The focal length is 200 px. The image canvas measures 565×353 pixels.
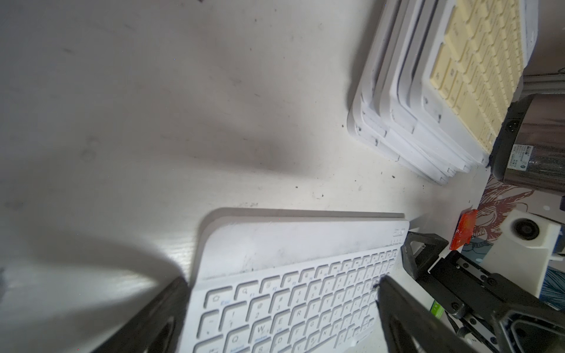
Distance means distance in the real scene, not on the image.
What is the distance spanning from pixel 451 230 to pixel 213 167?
0.535 m

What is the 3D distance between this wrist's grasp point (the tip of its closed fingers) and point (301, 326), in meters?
0.090

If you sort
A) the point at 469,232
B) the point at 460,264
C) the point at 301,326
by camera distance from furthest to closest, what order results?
the point at 469,232
the point at 460,264
the point at 301,326

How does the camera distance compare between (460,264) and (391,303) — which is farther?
(460,264)

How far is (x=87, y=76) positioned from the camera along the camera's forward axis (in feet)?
0.200

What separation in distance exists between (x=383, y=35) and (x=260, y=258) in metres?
0.139

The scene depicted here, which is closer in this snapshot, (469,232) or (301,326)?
(301,326)

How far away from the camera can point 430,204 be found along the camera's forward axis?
0.295 metres

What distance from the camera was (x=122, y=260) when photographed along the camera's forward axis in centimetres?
7.8

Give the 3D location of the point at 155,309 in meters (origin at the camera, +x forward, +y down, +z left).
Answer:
(0.072, 0.047, 0.046)

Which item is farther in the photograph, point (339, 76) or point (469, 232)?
point (469, 232)

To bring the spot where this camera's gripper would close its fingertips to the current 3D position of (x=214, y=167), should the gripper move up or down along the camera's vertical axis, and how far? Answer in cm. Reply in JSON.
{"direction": "up", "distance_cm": 5.2}

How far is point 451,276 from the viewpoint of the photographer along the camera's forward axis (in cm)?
25.5

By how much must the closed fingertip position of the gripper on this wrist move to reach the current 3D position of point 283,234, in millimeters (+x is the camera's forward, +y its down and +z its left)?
(27, -15, -1)

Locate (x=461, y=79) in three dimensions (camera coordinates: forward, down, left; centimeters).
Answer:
(13.0, -5.7, -11.8)

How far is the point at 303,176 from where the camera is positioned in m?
0.125

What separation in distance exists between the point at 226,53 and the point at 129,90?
3.8 centimetres

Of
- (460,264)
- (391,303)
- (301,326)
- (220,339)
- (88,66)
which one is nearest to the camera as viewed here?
(88,66)

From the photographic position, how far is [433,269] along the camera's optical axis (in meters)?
0.274

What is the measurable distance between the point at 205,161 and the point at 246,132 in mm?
23

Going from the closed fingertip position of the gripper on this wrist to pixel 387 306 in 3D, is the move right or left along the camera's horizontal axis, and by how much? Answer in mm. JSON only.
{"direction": "right", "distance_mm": 46}

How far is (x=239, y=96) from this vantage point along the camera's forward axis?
9.0 centimetres

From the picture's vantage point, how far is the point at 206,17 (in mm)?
75

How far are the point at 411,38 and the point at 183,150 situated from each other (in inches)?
4.95

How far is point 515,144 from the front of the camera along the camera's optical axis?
0.396 metres

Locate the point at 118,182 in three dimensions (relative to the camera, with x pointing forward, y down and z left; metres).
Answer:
(0.072, 0.003, 0.059)
